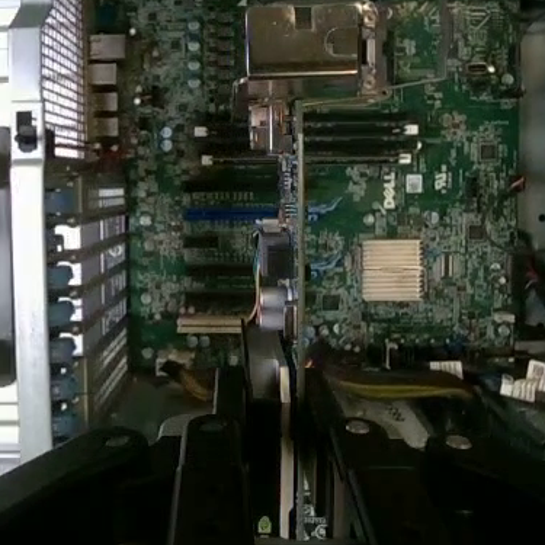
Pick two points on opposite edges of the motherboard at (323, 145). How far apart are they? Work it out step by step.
True size ≈ 29.5 cm
Endpoints: (107, 151), (518, 141)
Size in pixels = √((518 − 107)² + (151 − 141)²) = 411 px
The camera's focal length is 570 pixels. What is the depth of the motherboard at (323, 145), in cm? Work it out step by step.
Depth = focal length × true size ÷ size in pixels = 570 × 29.5 ÷ 411 = 40.9 cm
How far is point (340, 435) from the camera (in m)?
0.106
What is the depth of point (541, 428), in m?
0.332
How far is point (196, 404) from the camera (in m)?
0.380
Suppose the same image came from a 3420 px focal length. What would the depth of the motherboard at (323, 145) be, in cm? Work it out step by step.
Depth = focal length × true size ÷ size in pixels = 3420 × 29.5 ÷ 411 = 245.5 cm
